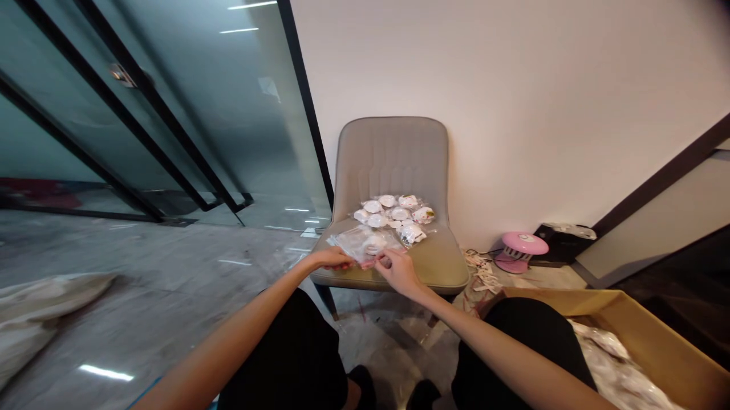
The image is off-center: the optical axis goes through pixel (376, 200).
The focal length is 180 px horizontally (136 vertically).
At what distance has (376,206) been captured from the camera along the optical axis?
65.9 centimetres

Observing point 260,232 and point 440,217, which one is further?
point 260,232

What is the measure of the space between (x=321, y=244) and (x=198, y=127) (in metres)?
0.97

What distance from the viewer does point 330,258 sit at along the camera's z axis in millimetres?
389

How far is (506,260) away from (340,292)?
0.90 metres

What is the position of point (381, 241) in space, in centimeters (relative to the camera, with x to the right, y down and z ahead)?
(1.4, 16.6, 54.5)

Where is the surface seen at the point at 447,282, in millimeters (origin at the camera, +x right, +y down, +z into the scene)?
(170, 265, 438)

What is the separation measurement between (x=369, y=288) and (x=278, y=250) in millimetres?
913

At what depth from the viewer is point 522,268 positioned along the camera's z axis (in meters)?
0.96

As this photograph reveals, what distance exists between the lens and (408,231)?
600mm

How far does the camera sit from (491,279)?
91.7 centimetres

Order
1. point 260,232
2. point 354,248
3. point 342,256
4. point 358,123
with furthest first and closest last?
point 260,232
point 358,123
point 354,248
point 342,256

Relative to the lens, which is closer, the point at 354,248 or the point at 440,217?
the point at 354,248

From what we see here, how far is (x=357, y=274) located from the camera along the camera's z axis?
487 millimetres

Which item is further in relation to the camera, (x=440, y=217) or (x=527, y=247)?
(x=527, y=247)

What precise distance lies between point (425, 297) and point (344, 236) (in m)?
0.36

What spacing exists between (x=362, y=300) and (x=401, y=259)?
639 mm

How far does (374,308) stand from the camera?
0.81 m

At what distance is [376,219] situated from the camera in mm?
636

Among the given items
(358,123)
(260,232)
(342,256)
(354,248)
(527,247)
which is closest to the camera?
(342,256)

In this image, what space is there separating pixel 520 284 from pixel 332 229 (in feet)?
3.40

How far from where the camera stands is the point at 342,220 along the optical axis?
71.4 cm

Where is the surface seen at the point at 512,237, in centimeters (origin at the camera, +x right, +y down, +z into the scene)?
(67.3, 24.2, 89.6)
